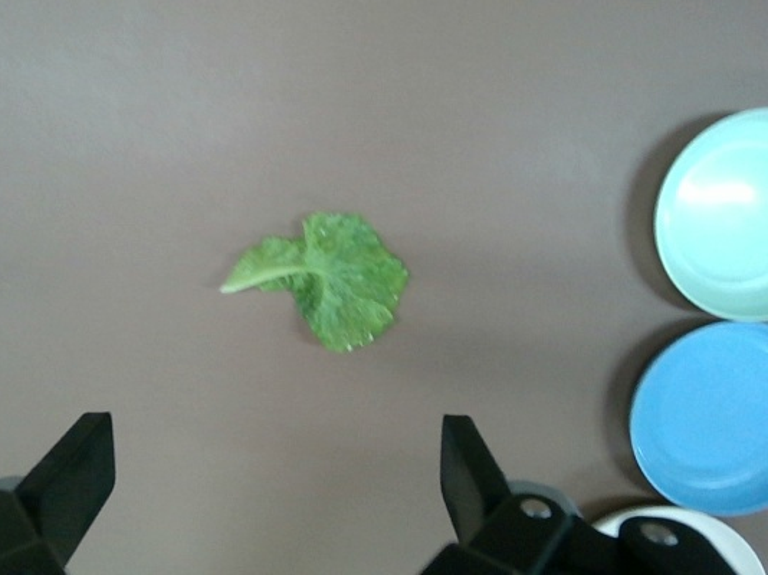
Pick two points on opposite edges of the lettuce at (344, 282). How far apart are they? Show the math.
Actual span ~ 14.4 cm
Opposite edges: (263, 240), (395, 309)
Apparent span = sqrt((395 - 263)**2 + (309 - 240)**2) = 149 px
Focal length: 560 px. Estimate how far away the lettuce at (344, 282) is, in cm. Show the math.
Distance = focal length * actual span / apparent span = 560 * 14.4 / 149 = 54.1 cm
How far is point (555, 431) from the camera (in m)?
0.564
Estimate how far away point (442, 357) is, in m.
0.554
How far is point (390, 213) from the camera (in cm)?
53.6
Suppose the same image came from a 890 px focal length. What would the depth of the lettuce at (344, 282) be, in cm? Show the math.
Distance = focal length * actual span / apparent span = 890 * 14.4 / 149 = 86.0 cm
